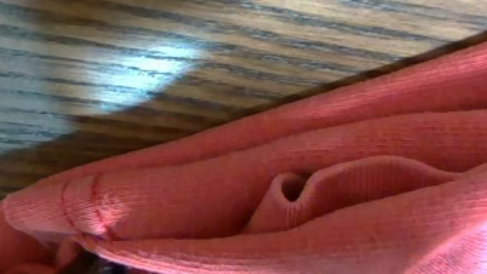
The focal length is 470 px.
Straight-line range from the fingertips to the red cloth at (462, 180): 5 cm.
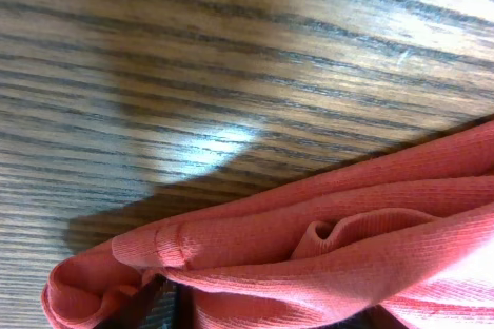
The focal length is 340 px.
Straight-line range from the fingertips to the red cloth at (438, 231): 5 cm.
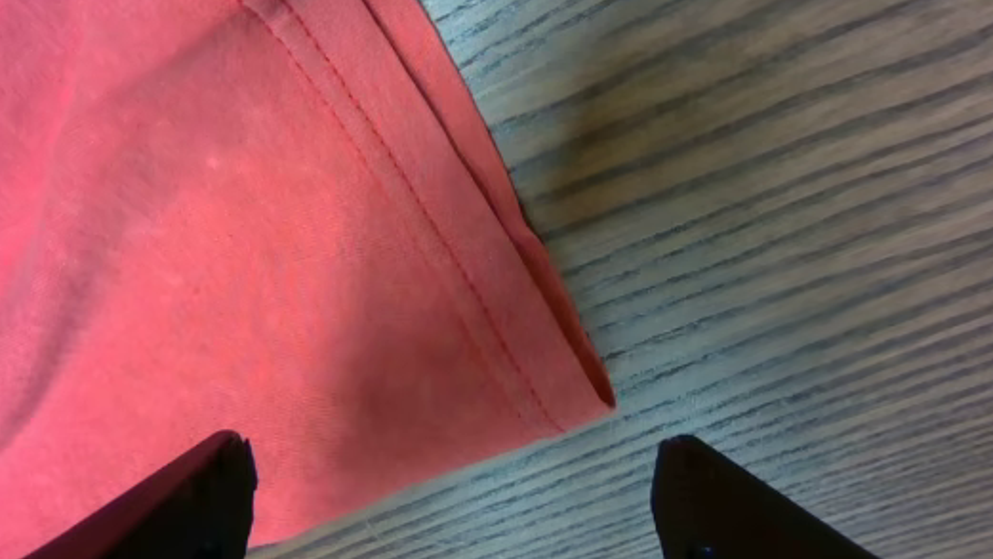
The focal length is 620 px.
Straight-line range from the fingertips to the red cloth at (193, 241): 9 cm.
